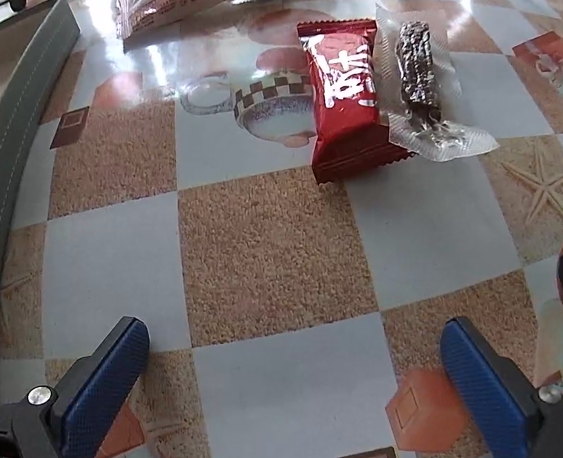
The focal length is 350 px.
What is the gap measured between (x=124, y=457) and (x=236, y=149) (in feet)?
0.43

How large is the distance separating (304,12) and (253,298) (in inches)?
6.67

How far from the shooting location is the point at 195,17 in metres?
0.18

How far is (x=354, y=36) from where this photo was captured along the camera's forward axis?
0.470ft

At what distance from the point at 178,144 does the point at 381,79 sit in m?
0.10

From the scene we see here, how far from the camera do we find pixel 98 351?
0.09m

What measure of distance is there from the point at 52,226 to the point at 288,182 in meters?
0.11

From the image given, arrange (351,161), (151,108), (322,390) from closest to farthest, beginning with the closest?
(322,390) → (351,161) → (151,108)

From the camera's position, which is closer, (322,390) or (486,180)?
(322,390)

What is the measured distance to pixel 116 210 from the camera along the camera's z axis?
0.13 metres

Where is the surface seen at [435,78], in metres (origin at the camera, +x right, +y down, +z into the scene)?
(0.080, -0.079, 0.157)

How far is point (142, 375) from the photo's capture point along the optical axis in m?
0.11

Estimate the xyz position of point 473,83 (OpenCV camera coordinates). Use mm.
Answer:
(105, -80, 157)

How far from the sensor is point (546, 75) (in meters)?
0.16

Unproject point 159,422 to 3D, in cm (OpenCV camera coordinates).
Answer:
(-4.3, 6.7, 10.2)

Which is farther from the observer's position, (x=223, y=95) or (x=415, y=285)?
(x=223, y=95)

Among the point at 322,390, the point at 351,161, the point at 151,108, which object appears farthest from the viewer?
the point at 151,108

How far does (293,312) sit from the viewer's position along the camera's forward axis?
116mm

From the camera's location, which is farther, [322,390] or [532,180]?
[532,180]

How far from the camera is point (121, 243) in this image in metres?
0.13

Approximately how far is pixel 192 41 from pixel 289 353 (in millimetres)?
170

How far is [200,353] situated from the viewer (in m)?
0.11

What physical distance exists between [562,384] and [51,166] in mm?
253
